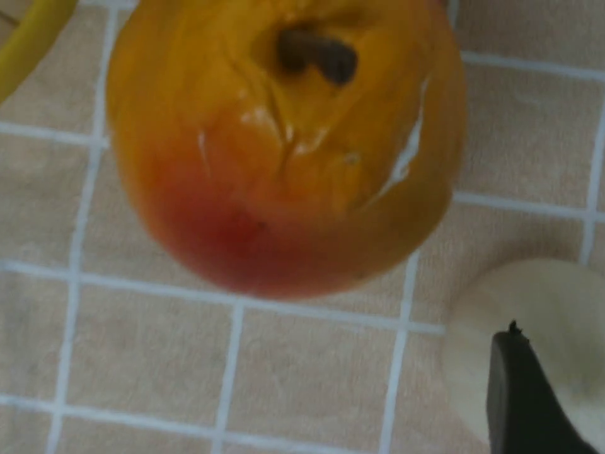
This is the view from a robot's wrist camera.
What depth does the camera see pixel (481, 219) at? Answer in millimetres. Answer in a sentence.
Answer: The range from the camera to pixel (481, 219) is 173 millimetres.
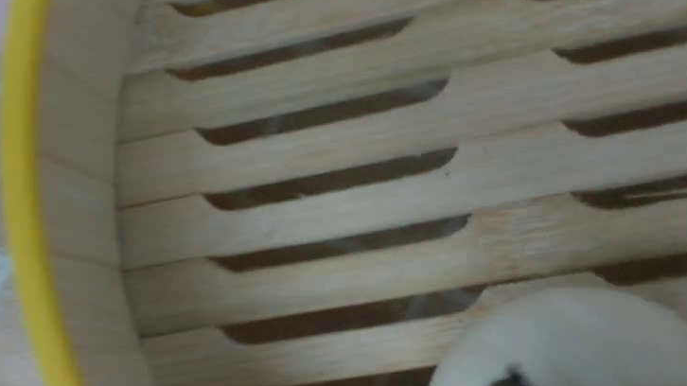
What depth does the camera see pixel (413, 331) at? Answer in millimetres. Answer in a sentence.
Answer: The range from the camera to pixel (413, 331) is 169 millimetres.
